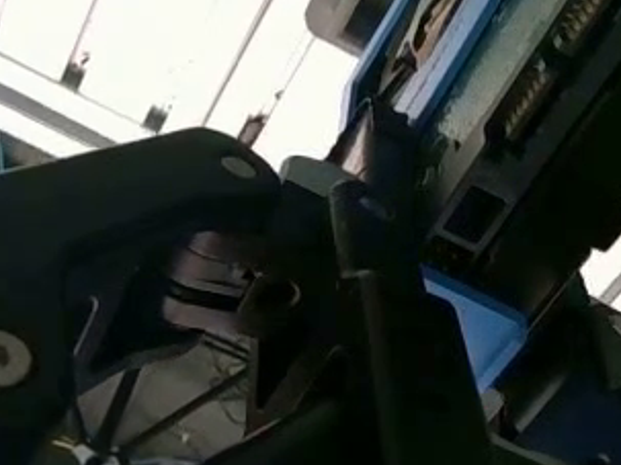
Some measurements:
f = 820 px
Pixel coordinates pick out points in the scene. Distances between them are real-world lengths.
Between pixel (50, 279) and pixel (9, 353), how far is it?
1.1 cm.
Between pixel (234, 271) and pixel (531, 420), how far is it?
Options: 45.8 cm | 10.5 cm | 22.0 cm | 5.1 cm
5.1 cm
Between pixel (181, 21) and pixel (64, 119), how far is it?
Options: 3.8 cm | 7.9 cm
7.9 cm
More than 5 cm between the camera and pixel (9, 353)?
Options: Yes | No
Yes
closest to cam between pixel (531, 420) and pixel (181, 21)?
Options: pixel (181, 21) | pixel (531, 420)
pixel (531, 420)
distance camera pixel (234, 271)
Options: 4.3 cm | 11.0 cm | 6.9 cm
11.0 cm
